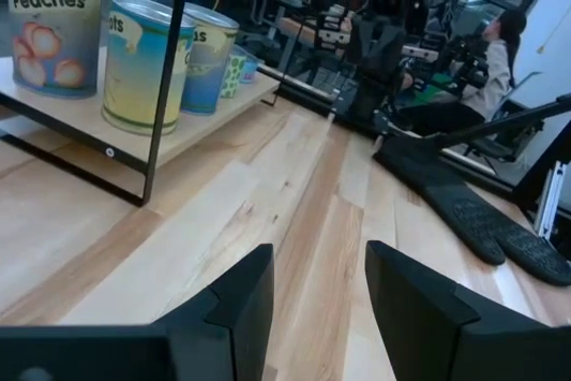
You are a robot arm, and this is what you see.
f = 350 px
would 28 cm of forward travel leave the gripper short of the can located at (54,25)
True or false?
False
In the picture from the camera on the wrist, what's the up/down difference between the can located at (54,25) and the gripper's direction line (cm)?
Up 9.1 cm
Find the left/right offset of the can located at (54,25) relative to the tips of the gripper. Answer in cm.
Left 20.0 cm
